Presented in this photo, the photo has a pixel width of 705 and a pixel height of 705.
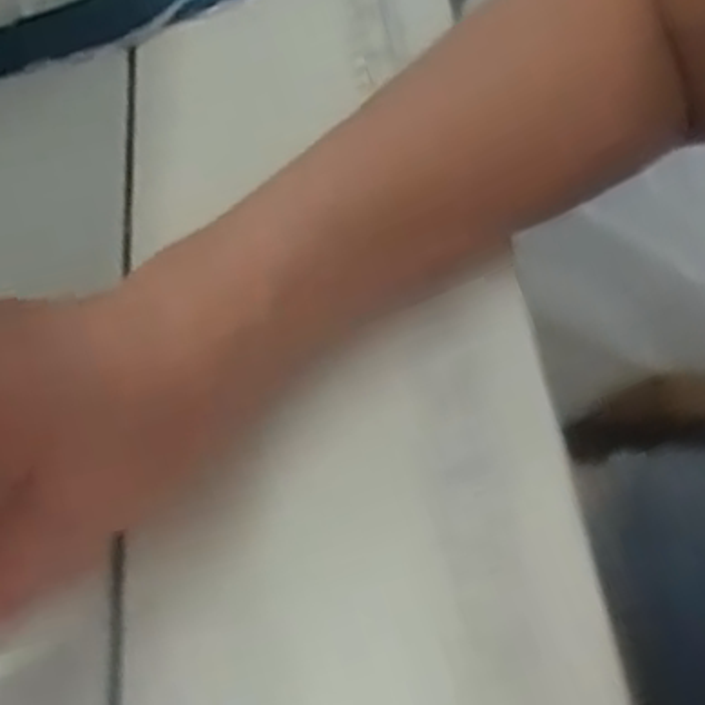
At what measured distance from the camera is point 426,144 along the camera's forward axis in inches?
12.44

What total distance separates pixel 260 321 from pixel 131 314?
0.03 metres

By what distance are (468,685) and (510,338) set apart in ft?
0.33

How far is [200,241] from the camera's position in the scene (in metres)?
0.31

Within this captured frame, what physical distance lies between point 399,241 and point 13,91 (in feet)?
0.61

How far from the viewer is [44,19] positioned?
420mm

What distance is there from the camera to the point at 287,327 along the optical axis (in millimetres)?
303

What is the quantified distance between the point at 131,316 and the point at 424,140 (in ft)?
0.31

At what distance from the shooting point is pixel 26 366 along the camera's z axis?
252 mm

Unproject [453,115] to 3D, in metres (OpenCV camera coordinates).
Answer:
(0.027, -0.065, 0.318)

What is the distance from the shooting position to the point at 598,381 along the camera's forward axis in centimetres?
58.5

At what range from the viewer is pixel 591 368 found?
57.4cm

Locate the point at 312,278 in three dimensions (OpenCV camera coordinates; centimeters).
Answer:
(-1.1, -2.0, 30.3)

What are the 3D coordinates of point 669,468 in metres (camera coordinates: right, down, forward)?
(0.141, 0.052, 0.536)

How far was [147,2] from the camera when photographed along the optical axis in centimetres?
43.5

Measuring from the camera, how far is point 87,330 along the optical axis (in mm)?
268

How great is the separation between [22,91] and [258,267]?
18.2 centimetres
